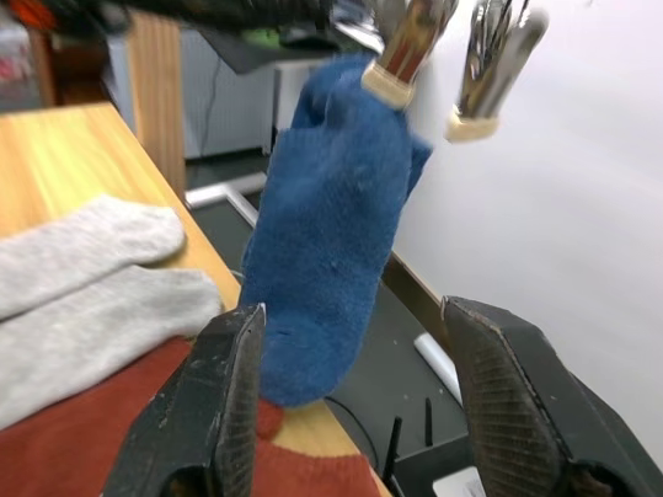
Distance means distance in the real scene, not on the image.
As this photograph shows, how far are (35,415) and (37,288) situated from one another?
0.309 feet

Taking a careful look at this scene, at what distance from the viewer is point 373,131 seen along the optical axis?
0.21 m

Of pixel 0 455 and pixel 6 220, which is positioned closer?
pixel 0 455

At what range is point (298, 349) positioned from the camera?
24.3cm

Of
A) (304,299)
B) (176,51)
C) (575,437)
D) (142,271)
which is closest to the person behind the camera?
(575,437)

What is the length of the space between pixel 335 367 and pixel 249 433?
0.567 ft

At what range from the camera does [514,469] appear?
7.0 cm

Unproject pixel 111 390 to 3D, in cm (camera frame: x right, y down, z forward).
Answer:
(-12.1, 7.8, 25.8)

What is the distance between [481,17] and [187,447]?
156 millimetres

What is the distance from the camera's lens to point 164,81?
0.44 m

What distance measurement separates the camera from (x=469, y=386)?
0.09 metres

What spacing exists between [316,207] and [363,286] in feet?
0.15

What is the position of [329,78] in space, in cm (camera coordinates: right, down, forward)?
(-0.1, -7.7, 22.1)

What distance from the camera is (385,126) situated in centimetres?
20.8

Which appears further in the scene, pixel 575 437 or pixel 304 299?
pixel 304 299

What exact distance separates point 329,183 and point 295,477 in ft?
0.47

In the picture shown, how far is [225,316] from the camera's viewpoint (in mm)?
90

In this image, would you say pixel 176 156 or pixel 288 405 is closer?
pixel 288 405

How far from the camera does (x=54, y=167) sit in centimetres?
41.4

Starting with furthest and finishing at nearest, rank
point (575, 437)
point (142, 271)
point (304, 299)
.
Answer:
point (142, 271) > point (304, 299) > point (575, 437)

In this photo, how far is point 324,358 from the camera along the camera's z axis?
0.801 feet

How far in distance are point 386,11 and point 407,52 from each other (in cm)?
2.1

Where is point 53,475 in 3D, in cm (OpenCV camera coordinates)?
(-13.1, 10.7, 21.8)
